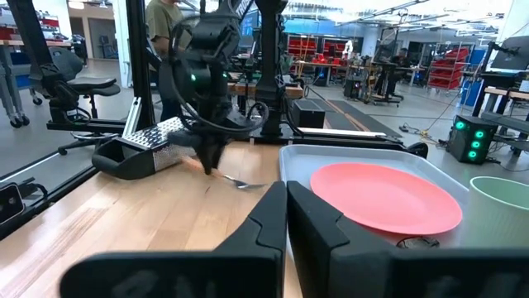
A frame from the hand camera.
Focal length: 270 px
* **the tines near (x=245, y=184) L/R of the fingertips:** Left
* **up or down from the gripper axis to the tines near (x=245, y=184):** Down
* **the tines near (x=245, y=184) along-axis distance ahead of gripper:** 0.379 metres
